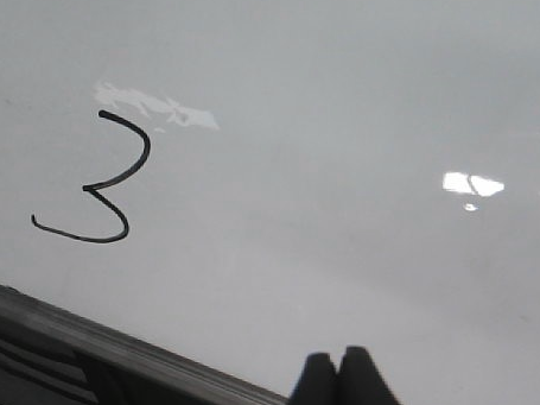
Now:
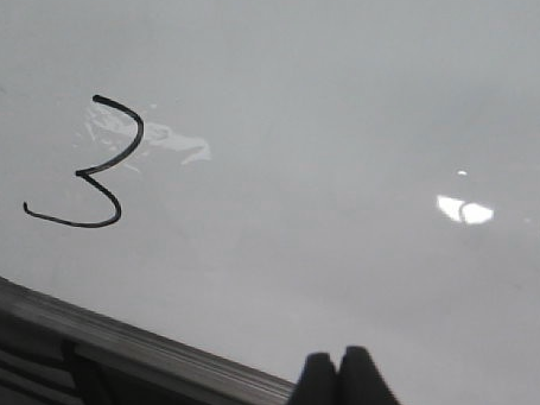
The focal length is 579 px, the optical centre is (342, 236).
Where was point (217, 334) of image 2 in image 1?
[225, 352]
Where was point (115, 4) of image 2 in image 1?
[120, 18]
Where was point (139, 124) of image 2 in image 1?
[146, 140]
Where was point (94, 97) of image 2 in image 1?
[100, 113]
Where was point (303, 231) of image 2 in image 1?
[311, 255]
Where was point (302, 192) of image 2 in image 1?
[310, 217]
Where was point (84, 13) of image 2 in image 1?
[89, 26]
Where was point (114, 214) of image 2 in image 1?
[122, 230]
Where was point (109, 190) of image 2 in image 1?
[117, 206]
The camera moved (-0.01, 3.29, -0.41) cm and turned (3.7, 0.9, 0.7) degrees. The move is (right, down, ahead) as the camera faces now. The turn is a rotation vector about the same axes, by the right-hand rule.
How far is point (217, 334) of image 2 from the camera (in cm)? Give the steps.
Match in image 1: (225, 352)
Lens distortion: small
Without the rotation = (225, 352) rotated by (-3.7, -0.9, -0.7) degrees = (215, 393)
Disparity in y = 393 - 334 = 59 px
Pixels from centre = 393 - 236 = 157 px
Depth = (focal length * move down - pixels from centre * move ahead) / disparity = (579 * 3.29 - 157 * (-0.41)) / 59 = (1904.91 - (-64.37)) / 59 = 1969.28 / 59 = 33.4 cm
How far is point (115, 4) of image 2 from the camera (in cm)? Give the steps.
Match in image 1: (120, 18)
Lens distortion: small
Without the rotation = (120, 18) rotated by (-3.7, -0.9, -0.7) degrees = (112, 61)
Disparity in y = 61 - 4 = 57 px
Pixels from centre = 61 - 236 = -175 px
Depth = (focal length * move down - pixels from centre * move ahead) / disparity = (579 * 3.29 - (-175) * (-0.41)) / 57 = (1904.91 - 71.75) / 57 = 1833.16 / 57 = 32.2 cm
